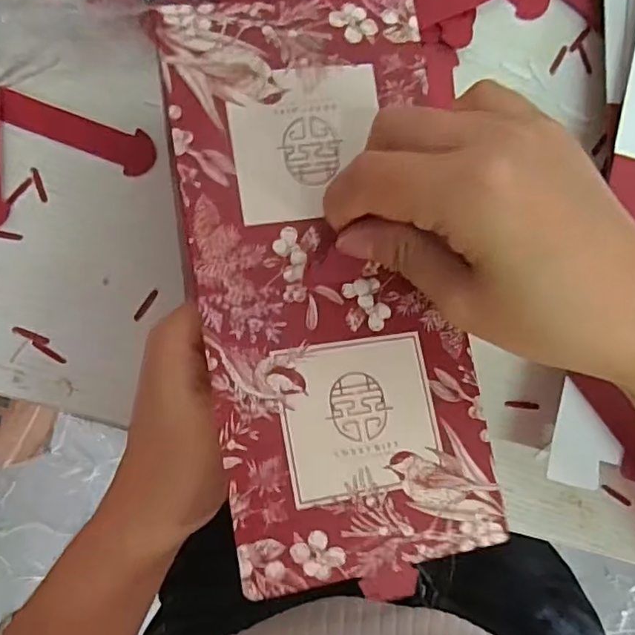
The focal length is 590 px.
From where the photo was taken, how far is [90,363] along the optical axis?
276 millimetres

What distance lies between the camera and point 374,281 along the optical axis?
226mm

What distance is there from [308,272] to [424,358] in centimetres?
5.5

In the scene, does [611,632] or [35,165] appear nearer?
[35,165]

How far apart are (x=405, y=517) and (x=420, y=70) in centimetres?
17.0

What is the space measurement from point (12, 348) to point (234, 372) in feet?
0.426

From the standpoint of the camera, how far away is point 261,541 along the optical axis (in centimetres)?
19.3

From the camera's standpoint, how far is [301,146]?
0.228 metres

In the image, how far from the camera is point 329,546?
196 millimetres

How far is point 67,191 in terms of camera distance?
288 millimetres

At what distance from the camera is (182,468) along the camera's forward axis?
0.681ft

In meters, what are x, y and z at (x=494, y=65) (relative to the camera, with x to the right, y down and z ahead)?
(0.091, -0.128, 0.314)

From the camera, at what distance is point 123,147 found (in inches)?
11.48

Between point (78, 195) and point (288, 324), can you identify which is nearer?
point (288, 324)

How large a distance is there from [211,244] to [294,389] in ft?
0.199

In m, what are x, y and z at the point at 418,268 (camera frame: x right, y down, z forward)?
(0.034, -0.016, 0.201)

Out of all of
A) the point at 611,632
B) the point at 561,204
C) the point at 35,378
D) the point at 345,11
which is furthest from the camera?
the point at 611,632

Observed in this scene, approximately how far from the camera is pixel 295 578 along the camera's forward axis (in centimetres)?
19.1

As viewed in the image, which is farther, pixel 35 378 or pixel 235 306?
pixel 35 378

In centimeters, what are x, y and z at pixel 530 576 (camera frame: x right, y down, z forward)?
(16.9, 20.6, 45.1)

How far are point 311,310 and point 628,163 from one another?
0.171 m

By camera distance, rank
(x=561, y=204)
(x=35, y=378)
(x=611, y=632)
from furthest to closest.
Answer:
(x=611, y=632) > (x=35, y=378) > (x=561, y=204)

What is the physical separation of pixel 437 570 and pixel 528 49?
352mm
